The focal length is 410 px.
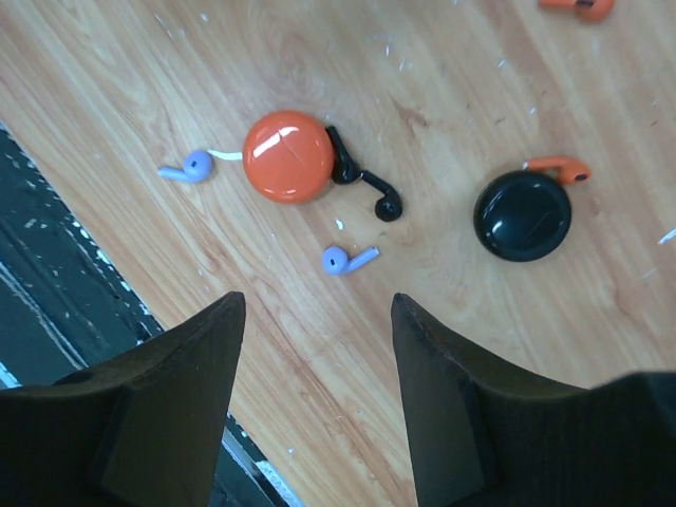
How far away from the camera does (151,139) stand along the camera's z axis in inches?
9.41

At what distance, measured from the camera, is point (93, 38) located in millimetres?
228

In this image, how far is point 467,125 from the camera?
0.722ft

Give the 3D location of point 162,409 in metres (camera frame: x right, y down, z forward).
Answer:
(-0.033, 0.031, 0.079)

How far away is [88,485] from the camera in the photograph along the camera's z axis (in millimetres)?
61

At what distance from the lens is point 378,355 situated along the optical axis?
260 millimetres

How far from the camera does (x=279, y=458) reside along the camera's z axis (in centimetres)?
28.8

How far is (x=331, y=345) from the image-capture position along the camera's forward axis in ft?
0.859

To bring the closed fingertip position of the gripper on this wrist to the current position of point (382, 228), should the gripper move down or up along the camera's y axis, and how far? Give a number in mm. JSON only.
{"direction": "up", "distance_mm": 32}

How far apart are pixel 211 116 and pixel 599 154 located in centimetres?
21.3

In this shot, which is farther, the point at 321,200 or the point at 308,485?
the point at 308,485

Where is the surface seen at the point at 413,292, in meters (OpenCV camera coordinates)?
(0.047, 0.025, 0.247)

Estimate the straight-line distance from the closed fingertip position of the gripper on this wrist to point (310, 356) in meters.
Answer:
0.126

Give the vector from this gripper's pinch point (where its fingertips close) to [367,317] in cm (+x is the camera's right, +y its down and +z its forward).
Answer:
(2.6, 2.2, 10.5)

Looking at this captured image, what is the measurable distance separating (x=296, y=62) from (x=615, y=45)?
16.2cm

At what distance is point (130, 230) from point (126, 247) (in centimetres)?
1.2

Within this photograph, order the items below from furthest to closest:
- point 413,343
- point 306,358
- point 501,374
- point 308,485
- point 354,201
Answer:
point 308,485
point 306,358
point 354,201
point 413,343
point 501,374

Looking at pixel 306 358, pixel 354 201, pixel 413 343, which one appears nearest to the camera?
pixel 413 343

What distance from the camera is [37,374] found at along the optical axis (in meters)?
0.286

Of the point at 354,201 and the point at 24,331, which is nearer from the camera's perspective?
the point at 354,201

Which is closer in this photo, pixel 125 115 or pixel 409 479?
pixel 125 115

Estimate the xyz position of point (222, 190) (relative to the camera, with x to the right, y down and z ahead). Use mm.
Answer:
(-66, -36, 243)

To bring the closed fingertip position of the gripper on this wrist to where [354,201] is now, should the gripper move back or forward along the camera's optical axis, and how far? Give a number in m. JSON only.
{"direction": "forward", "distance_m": 0.087}

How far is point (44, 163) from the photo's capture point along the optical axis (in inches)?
9.82

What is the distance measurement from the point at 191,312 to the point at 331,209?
0.113 metres

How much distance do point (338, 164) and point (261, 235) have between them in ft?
0.212

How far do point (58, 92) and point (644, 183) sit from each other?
1.093ft
